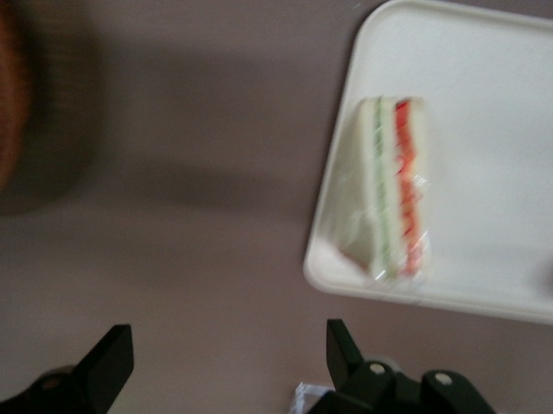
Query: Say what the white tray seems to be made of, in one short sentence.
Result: The white tray seems to be made of plastic.
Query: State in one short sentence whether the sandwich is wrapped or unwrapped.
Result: The sandwich is wrapped in clear film.
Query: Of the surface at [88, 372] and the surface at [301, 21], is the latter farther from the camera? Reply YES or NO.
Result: YES
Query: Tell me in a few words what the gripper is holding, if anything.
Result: Nothing; it looks empty.
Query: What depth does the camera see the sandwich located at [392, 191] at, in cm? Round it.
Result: Its depth is about 24 centimeters.
